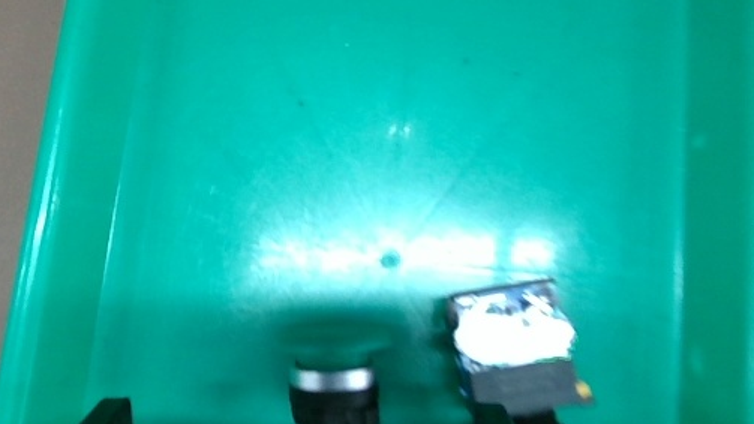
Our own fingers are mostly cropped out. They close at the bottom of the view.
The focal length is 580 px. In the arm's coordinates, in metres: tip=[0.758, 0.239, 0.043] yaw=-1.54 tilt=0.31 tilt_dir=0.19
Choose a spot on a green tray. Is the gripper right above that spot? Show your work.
Green tray: at (371, 80)
Where the gripper would land: (314, 408)
Offset right in the picture ≈ 0.020 m
Offset up in the picture ≈ 0.118 m
Picture right, in the arm's axes = (cos(yaw), sin(yaw)) = (cos(-1.54), sin(-1.54)) = (0.031, -1.000)
Picture up, in the arm's axes = (-sin(yaw), cos(yaw)) = (1.000, 0.031)
Move = offset right × picture right + offset up × picture up = 0.020 × (0.031, -1.000) + 0.118 × (1.000, 0.031) = (0.119, -0.016) m
Goal = tip + move = (0.758, 0.239) + (0.119, -0.016) = (0.877, 0.223) m
Distance to move = √(0.119² + (-0.016)²) = 0.120 m
Lined up (within 0.02 m)? 0.120 ≥ 0.02, so no
